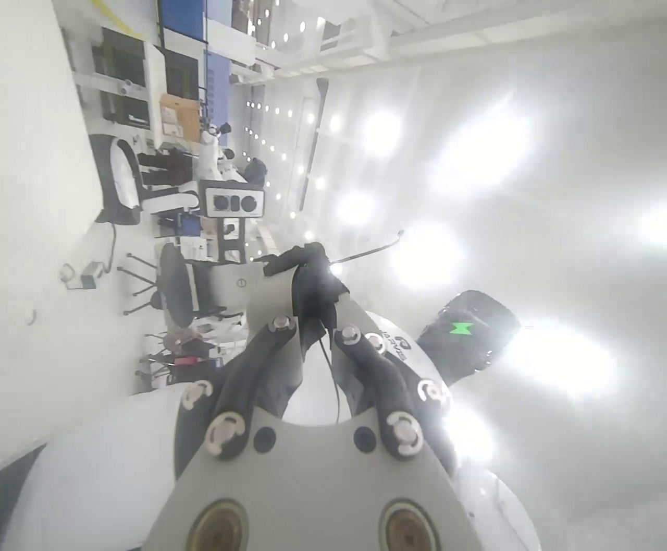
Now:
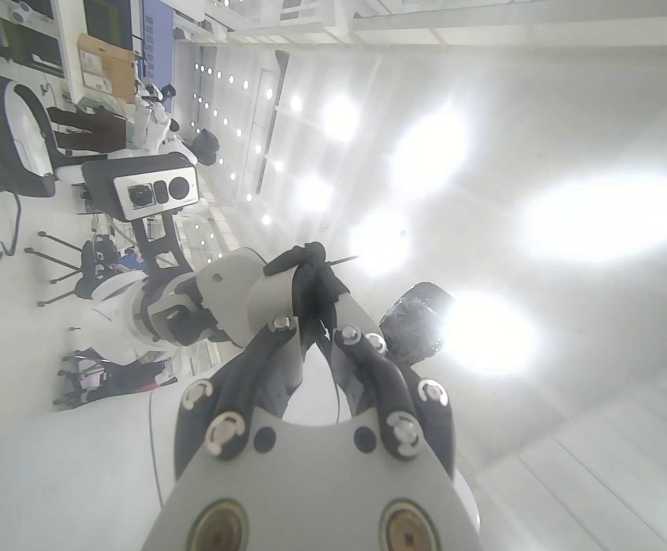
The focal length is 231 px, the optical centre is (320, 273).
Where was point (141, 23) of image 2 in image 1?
[205, 76]
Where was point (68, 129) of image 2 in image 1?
[150, 169]
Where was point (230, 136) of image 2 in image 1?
[276, 161]
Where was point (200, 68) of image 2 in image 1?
[251, 104]
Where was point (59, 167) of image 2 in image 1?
[143, 200]
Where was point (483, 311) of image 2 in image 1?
[556, 329]
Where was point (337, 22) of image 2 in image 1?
[375, 43]
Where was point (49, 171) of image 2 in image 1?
[136, 204]
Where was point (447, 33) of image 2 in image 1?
[493, 33]
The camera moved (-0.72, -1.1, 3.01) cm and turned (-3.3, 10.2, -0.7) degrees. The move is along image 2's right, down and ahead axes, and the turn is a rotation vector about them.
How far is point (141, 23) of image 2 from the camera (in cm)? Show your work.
In image 1: (205, 76)
Lens distortion: small
Corrected for the turn = (205, 76) rotated by (3.3, -10.2, 0.7) degrees = (142, 24)
Parallax in x = 142 - 141 = 1 px, too small to triangulate
Estimated depth ≈ 420.2 cm
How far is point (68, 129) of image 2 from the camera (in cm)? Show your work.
In image 1: (150, 169)
Lens distortion: small
Corrected for the turn = (150, 169) rotated by (3.3, -10.2, 0.7) degrees = (70, 130)
Parallax in x = 70 - 68 = 2 px, too small to triangulate
Estimated depth ≈ 211.6 cm
